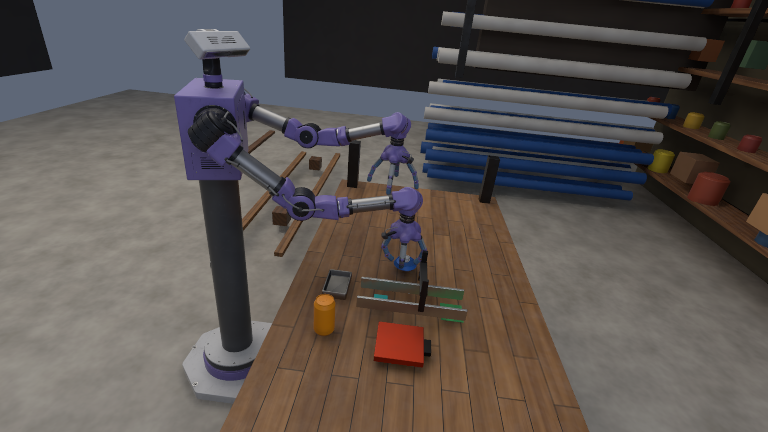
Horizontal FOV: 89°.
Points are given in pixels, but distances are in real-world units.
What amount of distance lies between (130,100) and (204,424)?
660.3cm

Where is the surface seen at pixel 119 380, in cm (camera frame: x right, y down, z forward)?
(-129.8, 80.7, 191.9)

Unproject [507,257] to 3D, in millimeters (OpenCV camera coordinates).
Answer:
(565, 190, 1789)

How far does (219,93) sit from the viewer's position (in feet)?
4.43

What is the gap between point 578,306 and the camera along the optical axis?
2.75 meters

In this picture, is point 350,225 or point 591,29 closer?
point 350,225

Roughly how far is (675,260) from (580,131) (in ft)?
4.80

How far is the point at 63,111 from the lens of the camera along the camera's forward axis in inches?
224.78

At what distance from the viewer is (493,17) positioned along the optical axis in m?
3.57

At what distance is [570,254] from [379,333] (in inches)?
105.64

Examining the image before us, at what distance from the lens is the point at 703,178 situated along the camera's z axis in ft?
10.92

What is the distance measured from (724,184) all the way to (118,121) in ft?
23.13

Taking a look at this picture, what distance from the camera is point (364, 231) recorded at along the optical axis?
1882mm

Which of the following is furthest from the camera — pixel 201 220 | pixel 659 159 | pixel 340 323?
pixel 659 159

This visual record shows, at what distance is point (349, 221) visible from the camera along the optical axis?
1.96m

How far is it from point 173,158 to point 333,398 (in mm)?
4281

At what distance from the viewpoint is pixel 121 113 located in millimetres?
5879

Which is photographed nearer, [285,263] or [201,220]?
[285,263]

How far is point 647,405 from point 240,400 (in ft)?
6.93

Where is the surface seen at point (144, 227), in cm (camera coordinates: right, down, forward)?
(-193.4, 9.3, 315.6)

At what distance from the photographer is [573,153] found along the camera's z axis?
13.246ft

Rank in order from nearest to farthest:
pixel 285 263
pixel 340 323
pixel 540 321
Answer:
pixel 340 323
pixel 540 321
pixel 285 263

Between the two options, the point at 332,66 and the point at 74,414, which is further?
the point at 332,66
